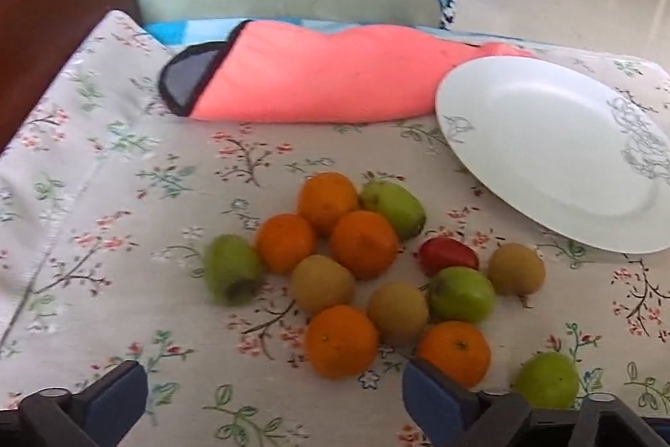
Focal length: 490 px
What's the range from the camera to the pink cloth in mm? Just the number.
319

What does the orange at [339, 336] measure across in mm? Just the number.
31

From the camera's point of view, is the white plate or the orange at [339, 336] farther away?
white plate

